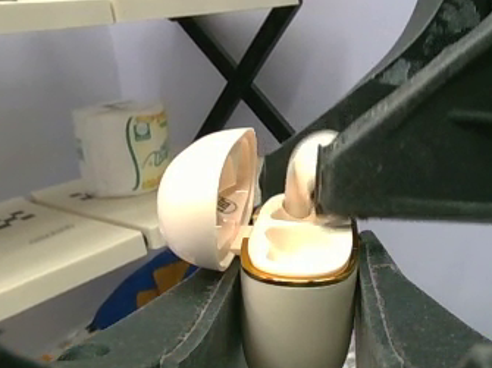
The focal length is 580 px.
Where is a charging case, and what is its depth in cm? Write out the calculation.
Position in the image: (297, 266)
Edges: (198, 141), (344, 361)
Apparent size = √((344 - 198)² + (361 - 141)²) = 264 px
Actual size ≈ 5.1 cm
Distance from the camera = focal length · actual size / apparent size = 580 · 5.1 / 264 = 11.2 cm
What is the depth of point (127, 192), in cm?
63.4
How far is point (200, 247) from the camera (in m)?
0.103
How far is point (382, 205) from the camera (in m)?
0.125
